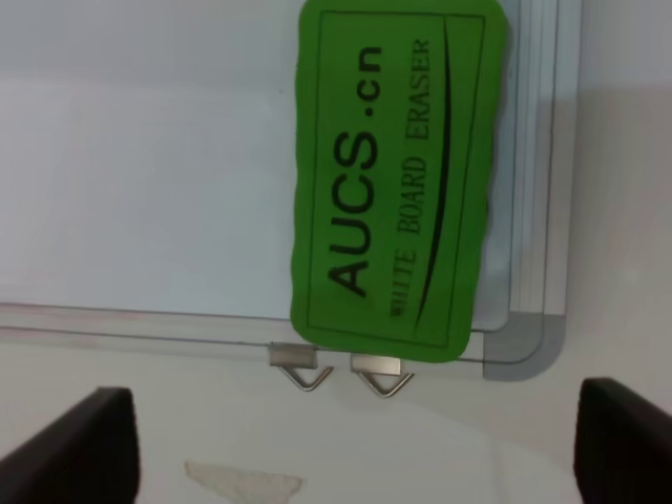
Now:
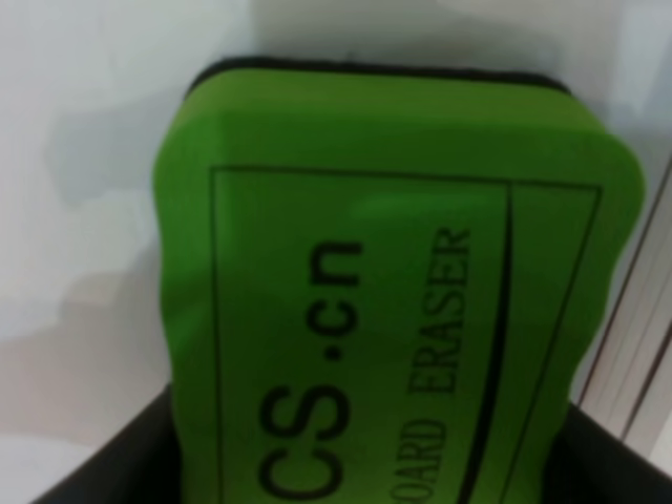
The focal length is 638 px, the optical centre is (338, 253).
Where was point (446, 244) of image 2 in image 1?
moved
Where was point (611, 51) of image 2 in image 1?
out of view
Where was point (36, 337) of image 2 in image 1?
out of view
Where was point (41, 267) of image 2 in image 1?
out of view
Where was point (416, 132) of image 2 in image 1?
out of view
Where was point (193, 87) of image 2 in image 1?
out of view
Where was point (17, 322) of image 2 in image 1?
out of view
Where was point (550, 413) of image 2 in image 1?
on the gripper
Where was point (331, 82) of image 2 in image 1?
out of view
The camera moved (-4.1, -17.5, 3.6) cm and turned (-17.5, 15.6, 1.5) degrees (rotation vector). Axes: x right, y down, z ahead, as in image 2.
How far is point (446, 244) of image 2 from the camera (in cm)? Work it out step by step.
Same point in image 1: it moved, so can't triangulate
Depth ≈ 8.2 cm
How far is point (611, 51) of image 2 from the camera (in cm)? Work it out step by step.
Same point in image 1: out of view, so can't triangulate
Depth ≈ 9.3 cm
